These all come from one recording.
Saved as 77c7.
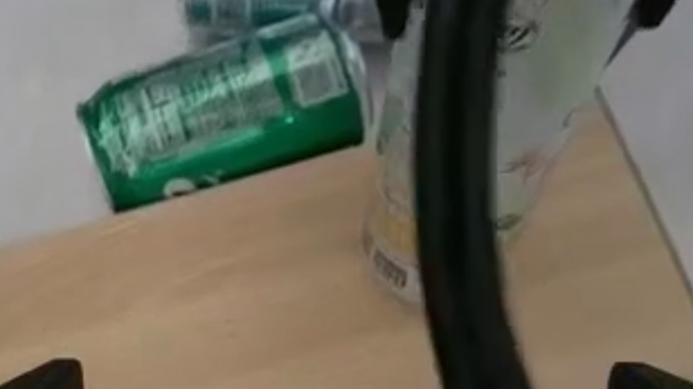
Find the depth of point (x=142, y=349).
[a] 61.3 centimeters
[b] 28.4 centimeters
[b] 28.4 centimeters

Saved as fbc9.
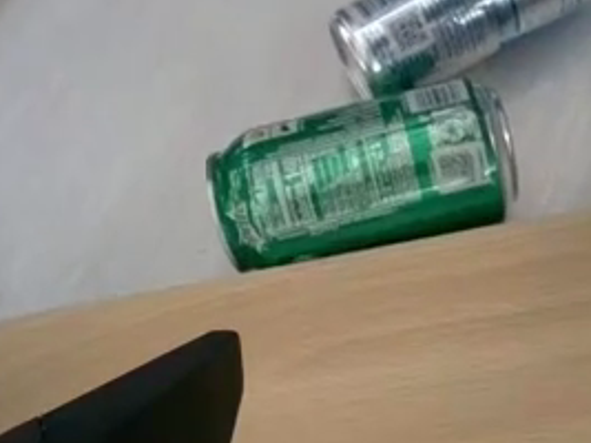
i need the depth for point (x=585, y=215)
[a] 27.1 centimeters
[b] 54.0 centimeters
[a] 27.1 centimeters

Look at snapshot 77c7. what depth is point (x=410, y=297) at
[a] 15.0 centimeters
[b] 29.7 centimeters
[b] 29.7 centimeters

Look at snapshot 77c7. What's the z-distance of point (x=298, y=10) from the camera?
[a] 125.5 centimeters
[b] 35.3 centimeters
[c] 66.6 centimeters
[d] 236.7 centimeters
[b] 35.3 centimeters

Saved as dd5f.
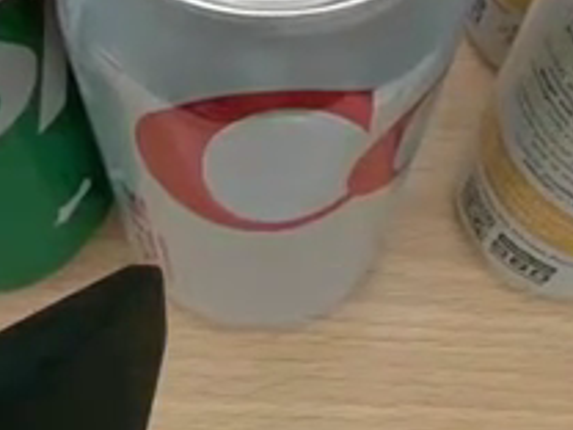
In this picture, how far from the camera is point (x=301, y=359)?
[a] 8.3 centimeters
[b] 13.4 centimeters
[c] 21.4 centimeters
[c] 21.4 centimeters

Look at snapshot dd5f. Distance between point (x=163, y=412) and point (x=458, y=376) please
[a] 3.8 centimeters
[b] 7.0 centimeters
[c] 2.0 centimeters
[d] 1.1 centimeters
[b] 7.0 centimeters

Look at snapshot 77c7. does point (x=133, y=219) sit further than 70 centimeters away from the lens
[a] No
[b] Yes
[a] No

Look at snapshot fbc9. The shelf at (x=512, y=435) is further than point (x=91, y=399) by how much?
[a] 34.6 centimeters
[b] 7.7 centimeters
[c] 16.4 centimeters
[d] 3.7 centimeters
[c] 16.4 centimeters

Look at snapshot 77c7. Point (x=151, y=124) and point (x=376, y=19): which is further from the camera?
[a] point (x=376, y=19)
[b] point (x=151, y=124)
[a] point (x=376, y=19)

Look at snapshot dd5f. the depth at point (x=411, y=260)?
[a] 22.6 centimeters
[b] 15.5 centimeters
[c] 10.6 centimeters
[a] 22.6 centimeters

